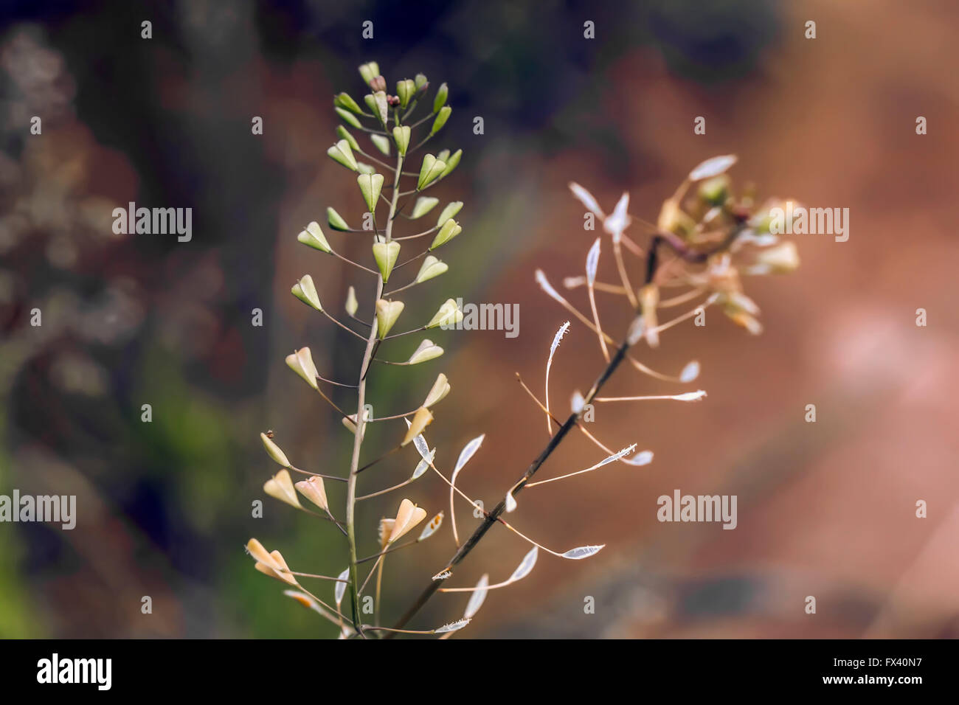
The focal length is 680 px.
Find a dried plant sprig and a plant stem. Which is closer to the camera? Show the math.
Dried plant sprig: at (713, 274), depth: about 11.3 cm
Plant stem: at (358, 431), depth: about 13.8 cm
Comparison: 11.3 < 13.8
Answer: dried plant sprig
